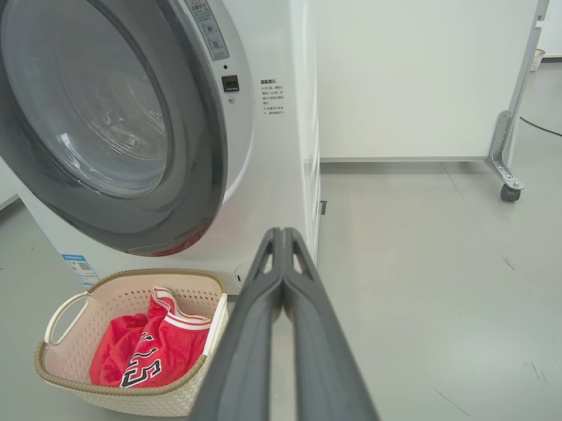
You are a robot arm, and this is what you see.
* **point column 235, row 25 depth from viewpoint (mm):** 357
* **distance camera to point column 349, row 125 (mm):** 983
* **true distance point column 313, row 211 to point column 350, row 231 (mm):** 239
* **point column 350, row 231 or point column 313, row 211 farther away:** point column 350, row 231
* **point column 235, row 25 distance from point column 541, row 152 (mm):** 1308
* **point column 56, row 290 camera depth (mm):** 756
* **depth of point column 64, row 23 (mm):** 394
